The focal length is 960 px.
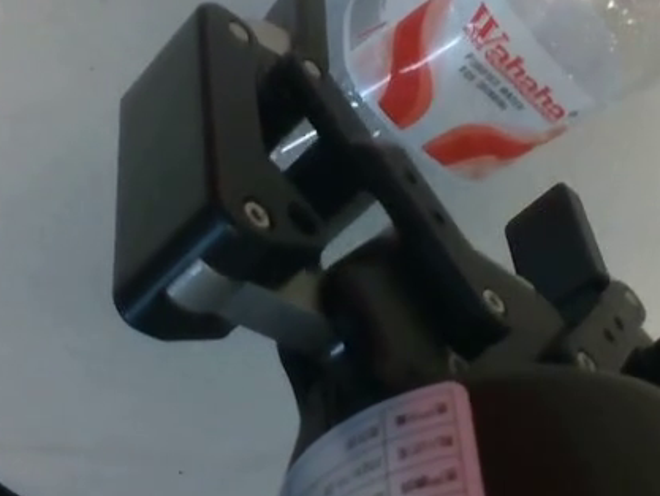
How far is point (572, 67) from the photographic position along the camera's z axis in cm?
24.6

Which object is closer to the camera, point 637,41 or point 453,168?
point 637,41

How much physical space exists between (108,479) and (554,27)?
46.8cm

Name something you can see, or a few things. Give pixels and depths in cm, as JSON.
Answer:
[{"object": "bottle", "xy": [543, 19], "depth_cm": 23.9}]

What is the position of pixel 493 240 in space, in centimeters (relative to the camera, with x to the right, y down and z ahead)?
(6.8, -0.3, 40.1)

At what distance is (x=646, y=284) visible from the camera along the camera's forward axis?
0.424 meters

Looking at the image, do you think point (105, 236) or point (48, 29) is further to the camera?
point (105, 236)

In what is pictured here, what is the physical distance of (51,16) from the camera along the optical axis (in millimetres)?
315

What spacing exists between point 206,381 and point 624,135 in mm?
257

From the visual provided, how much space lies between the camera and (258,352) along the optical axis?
481 mm

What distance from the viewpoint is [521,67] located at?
247 mm

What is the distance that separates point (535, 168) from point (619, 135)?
1.28 inches

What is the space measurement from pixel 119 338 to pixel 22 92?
0.546 feet

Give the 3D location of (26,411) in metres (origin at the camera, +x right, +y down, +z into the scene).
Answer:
(-0.171, 0.092, 0.541)

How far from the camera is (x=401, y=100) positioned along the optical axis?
26.1cm

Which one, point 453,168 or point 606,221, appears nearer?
point 453,168

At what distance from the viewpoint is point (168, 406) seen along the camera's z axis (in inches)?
20.94

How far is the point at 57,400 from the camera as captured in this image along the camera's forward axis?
530 mm
